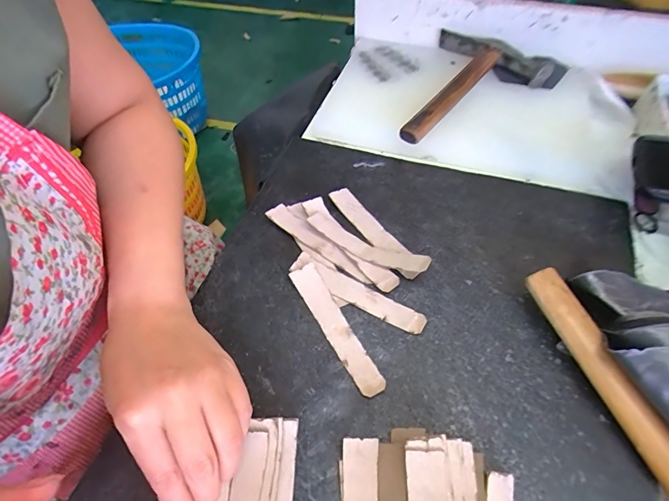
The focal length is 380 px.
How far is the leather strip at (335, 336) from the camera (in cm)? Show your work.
Opposite edges: (300, 269), (377, 394)
Physical size ≈ 11.4 cm
Size in the image = sqrt((377 - 300)^2 + (394 - 269)^2) = 147 px
Depth = focal length * physical size / size in the image = 380 * 11.4 / 147 = 29.5 cm
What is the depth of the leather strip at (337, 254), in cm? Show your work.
Opposite edges: (277, 205), (390, 291)
Physical size ≈ 12.6 cm
Size in the image = sqrt((390 - 277)^2 + (291 - 205)^2) = 142 px
Depth = focal length * physical size / size in the image = 380 * 12.6 / 142 = 33.7 cm
